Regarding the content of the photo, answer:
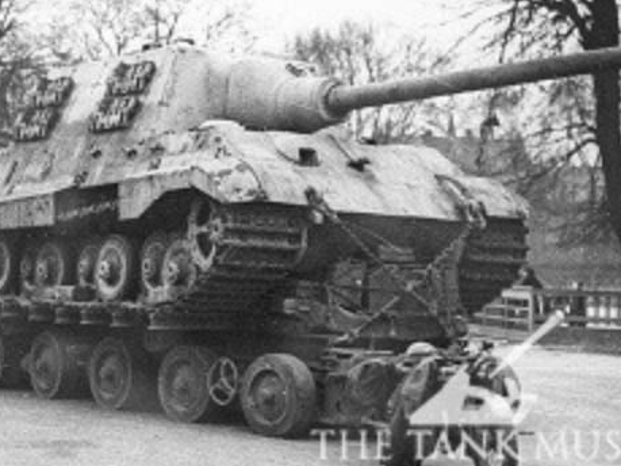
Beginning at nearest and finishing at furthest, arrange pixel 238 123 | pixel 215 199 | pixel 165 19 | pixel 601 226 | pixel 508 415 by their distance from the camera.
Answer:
pixel 508 415, pixel 215 199, pixel 238 123, pixel 601 226, pixel 165 19

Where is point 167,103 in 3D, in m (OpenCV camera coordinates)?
(-1.48, -1.33, 13.14)

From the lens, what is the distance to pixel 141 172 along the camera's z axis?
40.4ft

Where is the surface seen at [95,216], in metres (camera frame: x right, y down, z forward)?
(-2.19, -0.17, 12.95)

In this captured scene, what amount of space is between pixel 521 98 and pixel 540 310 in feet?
14.5

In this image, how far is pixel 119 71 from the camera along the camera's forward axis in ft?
46.1

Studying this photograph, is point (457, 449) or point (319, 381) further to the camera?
point (319, 381)

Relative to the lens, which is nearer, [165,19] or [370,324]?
[370,324]

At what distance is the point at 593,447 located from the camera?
1085 cm

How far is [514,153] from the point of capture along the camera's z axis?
28280 mm

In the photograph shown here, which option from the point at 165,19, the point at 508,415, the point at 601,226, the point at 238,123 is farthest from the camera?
the point at 165,19

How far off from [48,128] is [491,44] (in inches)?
511

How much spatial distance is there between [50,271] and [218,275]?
12.1ft

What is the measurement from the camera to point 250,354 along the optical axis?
11912mm

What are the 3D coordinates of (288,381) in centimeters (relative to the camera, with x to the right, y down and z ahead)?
(-18, 126, 1087)

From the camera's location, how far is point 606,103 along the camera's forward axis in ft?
85.5

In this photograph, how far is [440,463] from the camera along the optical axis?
31.8 feet

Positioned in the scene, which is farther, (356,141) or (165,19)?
(165,19)

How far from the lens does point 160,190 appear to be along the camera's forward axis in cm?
1167

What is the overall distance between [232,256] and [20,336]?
5.03 m

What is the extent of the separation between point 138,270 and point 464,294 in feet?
11.6

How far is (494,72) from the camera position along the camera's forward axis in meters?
10.8

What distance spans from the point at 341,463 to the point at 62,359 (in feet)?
16.7
